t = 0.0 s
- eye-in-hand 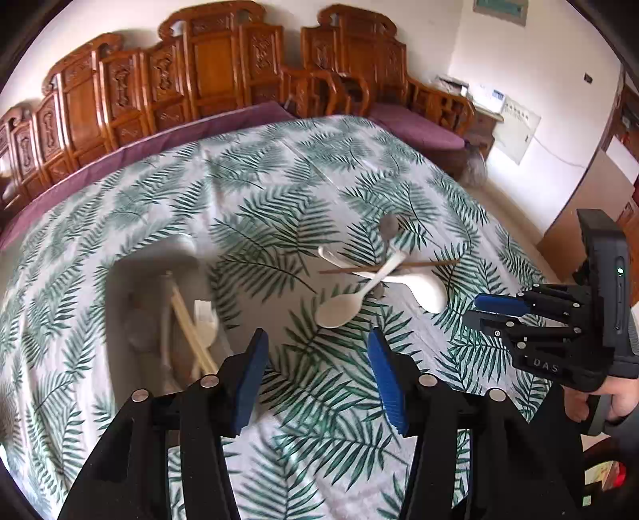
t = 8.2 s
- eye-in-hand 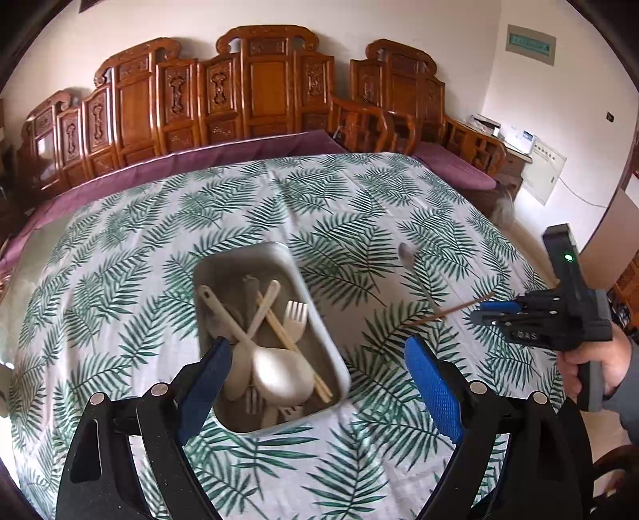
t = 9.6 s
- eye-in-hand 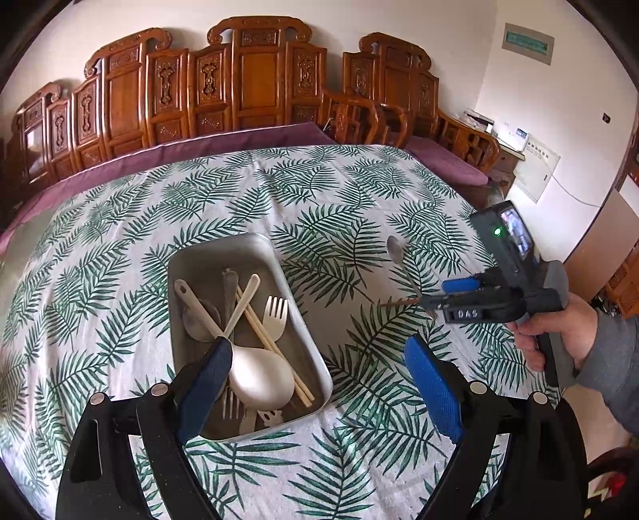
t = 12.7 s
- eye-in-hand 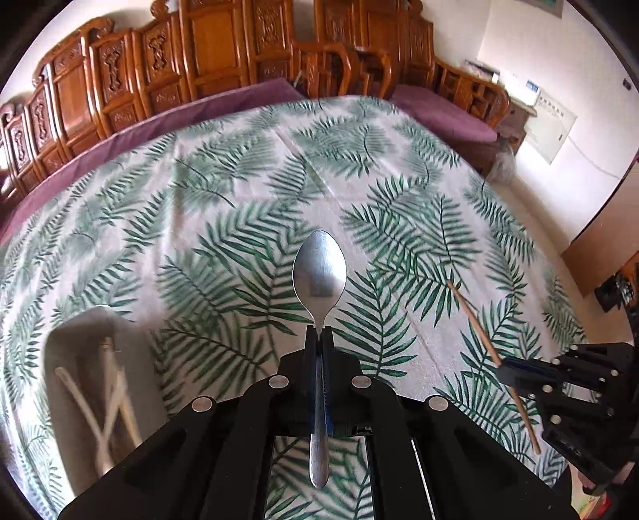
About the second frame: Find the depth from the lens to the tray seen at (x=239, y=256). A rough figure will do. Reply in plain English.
Depth: 0.30 metres.
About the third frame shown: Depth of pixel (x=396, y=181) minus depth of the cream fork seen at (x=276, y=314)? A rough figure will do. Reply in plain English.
0.28 metres farther.
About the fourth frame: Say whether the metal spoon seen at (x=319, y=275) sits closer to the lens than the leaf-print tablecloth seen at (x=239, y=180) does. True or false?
true
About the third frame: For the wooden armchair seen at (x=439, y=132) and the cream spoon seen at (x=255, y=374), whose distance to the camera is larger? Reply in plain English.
That would be the wooden armchair.
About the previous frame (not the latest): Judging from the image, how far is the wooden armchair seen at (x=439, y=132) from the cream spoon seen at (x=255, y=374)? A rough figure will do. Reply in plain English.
It comes to 1.73 metres.
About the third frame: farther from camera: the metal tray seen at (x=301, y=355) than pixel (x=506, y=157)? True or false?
false
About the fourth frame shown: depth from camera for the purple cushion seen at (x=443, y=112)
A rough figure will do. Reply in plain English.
The purple cushion seen at (x=443, y=112) sits about 0.75 metres away.
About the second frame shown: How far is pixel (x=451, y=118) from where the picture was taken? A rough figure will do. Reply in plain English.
1.25 metres from the camera.
